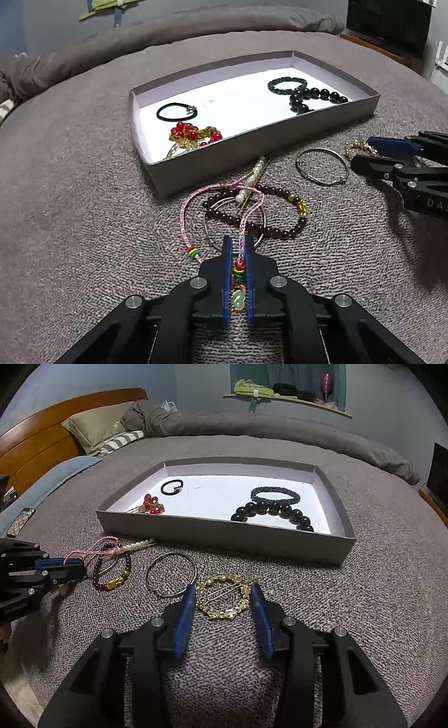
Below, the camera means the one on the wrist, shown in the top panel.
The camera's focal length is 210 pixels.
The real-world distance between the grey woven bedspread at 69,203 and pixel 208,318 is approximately 7.3 inches.
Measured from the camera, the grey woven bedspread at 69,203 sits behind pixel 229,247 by 2.5 inches.
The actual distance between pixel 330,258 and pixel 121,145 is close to 9.1 inches.
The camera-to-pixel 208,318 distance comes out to 2.5 inches.
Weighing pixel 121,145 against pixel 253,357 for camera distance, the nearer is pixel 253,357.
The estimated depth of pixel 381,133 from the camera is 7.7 inches.
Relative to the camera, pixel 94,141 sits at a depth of 9.1 inches.
